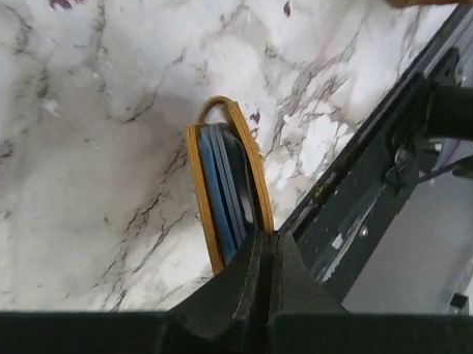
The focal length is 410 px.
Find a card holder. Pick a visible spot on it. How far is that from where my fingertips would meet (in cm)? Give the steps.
Where the fingertips would meet: at (271, 242), depth ≈ 14.9 cm
Card holder: at (222, 150), depth ≈ 14.3 cm
Forward = object depth − fingertip depth = 14.3 − 14.9 = -0.6 cm
Right of the fingertips ≈ -1.7 cm
Down from the fingertips ≈ -3.3 cm
Distance = √(forward² + right² + down²) = √((-0.6)² + (-1.7)² + (-3.3)²) = 3.8 cm
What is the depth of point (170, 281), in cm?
25.7
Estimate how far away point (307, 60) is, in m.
0.313
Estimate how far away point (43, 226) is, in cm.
19.0
